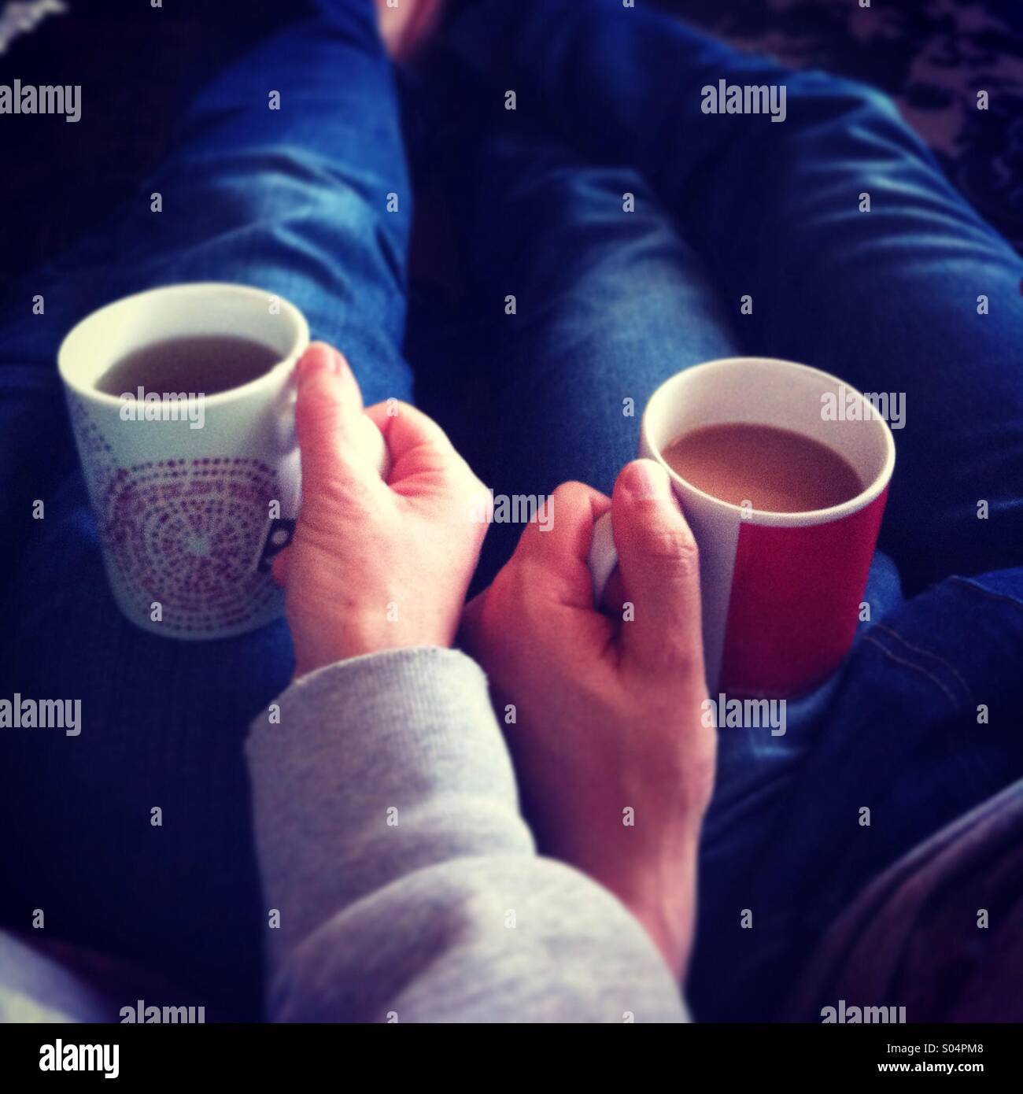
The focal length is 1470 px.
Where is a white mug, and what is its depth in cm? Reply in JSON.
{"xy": [190, 470], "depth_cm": 48.6}
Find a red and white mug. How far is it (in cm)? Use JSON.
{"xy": [770, 552], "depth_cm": 45.8}
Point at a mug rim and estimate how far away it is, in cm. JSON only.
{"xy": [771, 514], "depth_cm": 45.0}
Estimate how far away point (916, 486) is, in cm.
59.9
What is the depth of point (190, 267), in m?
0.702
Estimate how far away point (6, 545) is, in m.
0.601
